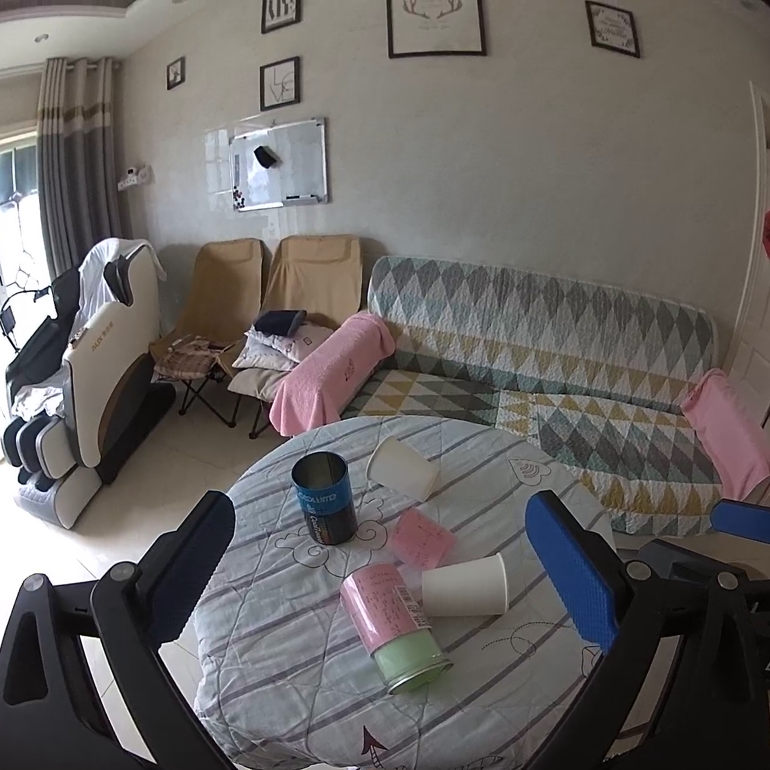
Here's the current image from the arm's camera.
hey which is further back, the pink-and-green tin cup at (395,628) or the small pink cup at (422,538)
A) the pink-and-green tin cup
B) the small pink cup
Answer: B
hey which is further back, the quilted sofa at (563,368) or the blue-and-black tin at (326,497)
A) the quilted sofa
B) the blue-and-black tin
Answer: A
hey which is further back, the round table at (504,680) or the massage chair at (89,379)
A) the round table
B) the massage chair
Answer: B
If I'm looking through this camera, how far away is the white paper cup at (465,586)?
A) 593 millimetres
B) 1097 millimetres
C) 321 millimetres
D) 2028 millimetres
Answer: C
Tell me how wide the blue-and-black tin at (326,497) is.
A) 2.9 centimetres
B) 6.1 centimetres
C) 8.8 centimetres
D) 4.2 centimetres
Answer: B
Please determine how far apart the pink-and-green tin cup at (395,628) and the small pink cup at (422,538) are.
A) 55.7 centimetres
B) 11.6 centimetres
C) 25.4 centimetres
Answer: B
